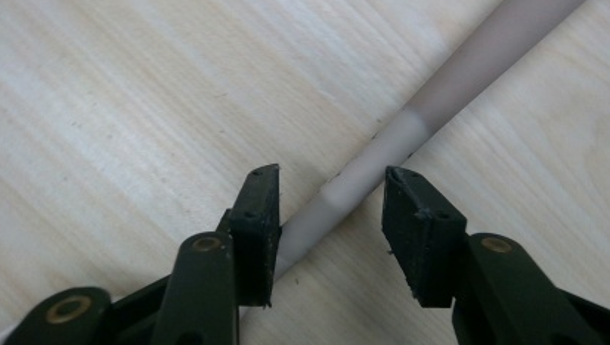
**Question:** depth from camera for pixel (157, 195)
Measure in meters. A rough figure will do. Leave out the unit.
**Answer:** 0.13

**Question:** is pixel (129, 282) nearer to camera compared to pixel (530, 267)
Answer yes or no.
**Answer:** No.

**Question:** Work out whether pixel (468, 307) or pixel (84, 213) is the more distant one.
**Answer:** pixel (84, 213)

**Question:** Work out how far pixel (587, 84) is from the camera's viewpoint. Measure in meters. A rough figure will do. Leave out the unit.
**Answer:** 0.13

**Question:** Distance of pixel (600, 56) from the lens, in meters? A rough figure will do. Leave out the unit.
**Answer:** 0.13

